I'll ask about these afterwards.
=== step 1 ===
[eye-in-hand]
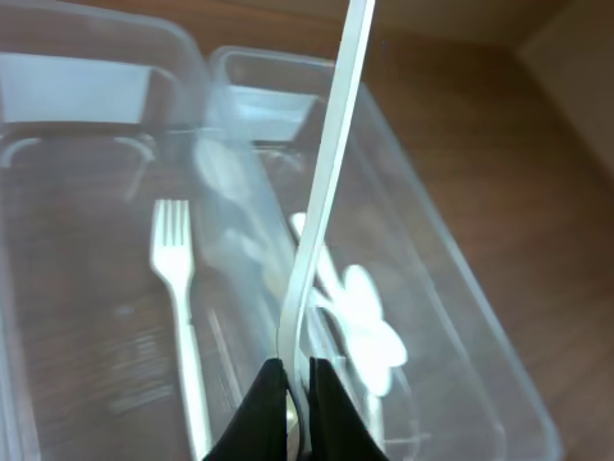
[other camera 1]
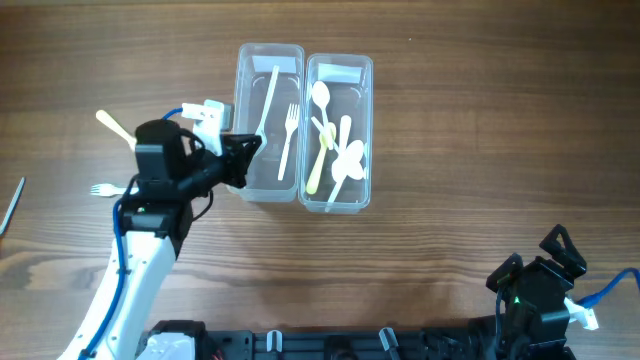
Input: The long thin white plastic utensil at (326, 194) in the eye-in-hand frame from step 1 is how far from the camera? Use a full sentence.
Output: The camera is 104 mm from the long thin white plastic utensil at (326, 194) in the eye-in-hand frame from step 1.
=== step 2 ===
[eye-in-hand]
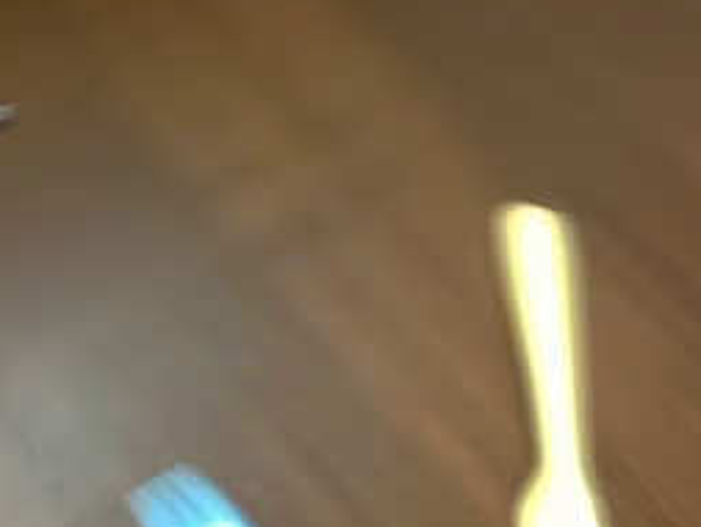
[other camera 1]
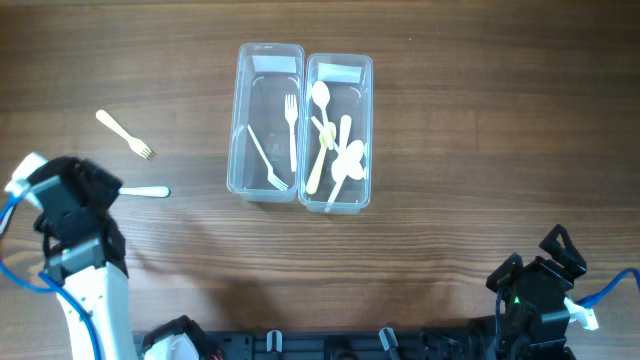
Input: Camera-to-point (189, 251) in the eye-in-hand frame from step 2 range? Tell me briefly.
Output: About 310 mm from the camera.
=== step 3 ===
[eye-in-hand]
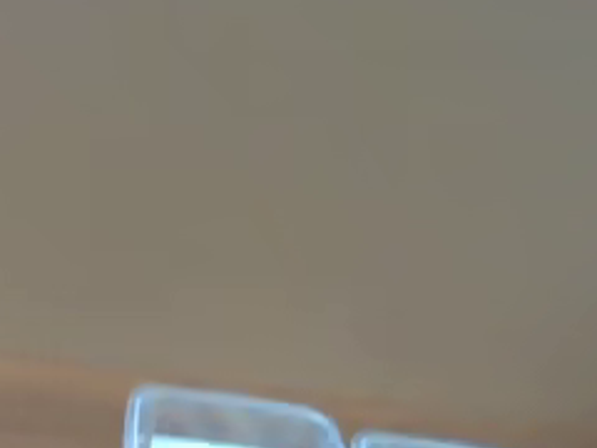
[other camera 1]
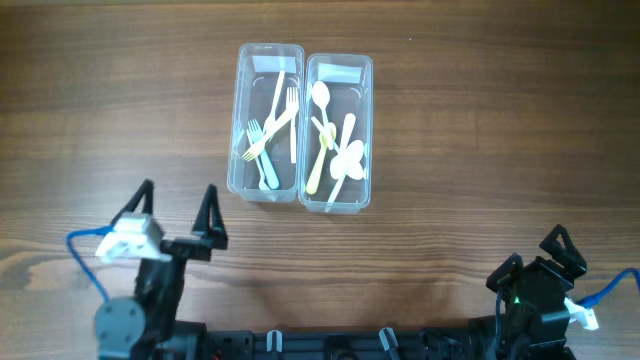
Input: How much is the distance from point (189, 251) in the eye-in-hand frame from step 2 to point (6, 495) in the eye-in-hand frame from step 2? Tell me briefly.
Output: About 104 mm apart.
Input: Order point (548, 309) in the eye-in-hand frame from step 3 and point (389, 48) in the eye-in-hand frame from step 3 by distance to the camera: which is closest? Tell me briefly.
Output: Point (389, 48) in the eye-in-hand frame from step 3, it seems.
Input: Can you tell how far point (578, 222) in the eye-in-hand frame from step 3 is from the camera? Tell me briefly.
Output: Maybe 709 mm.
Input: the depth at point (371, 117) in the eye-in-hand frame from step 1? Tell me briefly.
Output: It's 353 mm away.
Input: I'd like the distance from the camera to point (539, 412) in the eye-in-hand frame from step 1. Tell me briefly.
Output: 371 mm or so.
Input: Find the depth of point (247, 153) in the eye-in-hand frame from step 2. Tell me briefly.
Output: I'd estimate 338 mm.
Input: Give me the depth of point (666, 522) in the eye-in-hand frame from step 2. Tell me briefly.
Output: 305 mm or so.
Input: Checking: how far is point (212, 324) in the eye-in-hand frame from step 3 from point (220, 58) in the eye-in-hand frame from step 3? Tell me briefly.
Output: Best guess: 221 mm.
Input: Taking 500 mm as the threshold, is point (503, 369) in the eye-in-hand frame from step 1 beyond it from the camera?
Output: No.
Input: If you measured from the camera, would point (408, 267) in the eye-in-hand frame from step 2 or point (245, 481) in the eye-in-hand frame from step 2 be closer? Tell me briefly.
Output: I'd say point (245, 481) in the eye-in-hand frame from step 2.
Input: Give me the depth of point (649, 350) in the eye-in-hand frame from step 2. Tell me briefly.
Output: That's 339 mm.
